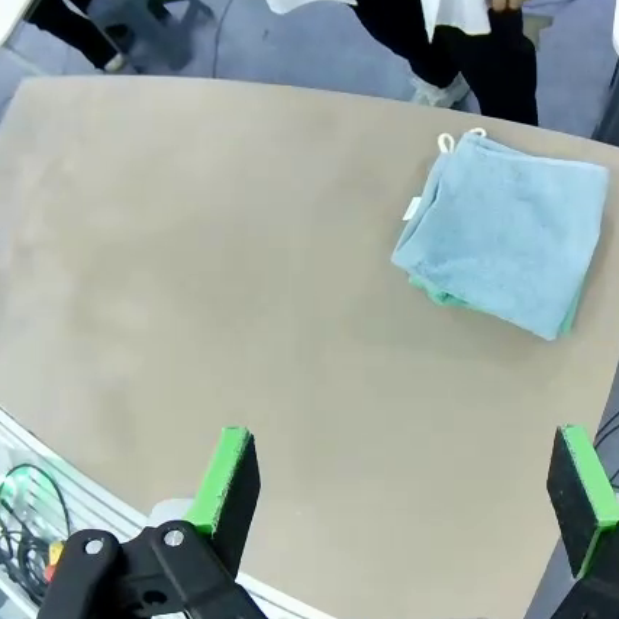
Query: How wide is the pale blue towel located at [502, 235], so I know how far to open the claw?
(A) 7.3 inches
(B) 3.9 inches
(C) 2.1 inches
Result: (A) 7.3 inches
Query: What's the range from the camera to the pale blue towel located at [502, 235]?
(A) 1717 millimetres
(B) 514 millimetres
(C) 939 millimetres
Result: (B) 514 millimetres
